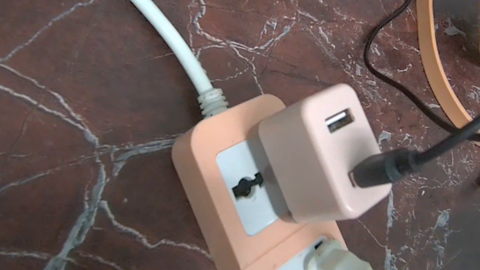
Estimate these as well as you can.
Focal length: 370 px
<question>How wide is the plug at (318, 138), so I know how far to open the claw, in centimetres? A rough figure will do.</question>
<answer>approximately 4 cm</answer>
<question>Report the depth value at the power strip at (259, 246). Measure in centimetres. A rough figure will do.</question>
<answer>approximately 15 cm</answer>
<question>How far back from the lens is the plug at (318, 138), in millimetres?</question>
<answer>approximately 118 mm</answer>
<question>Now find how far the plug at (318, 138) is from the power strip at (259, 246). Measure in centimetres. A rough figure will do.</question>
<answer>approximately 6 cm</answer>
